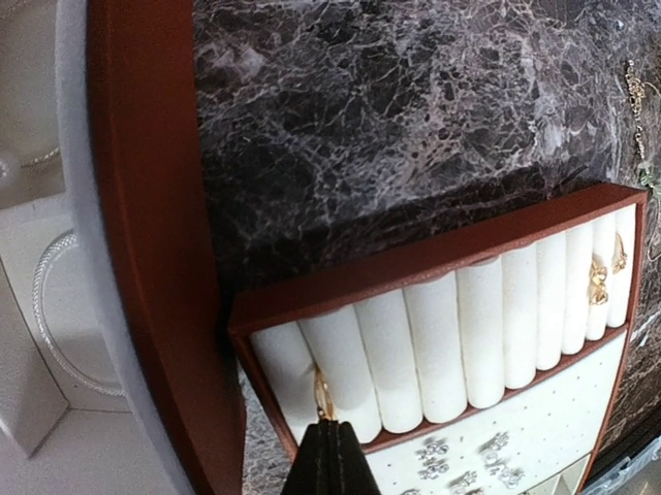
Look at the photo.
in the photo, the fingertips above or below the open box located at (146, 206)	Below.
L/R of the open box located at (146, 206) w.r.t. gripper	Left.
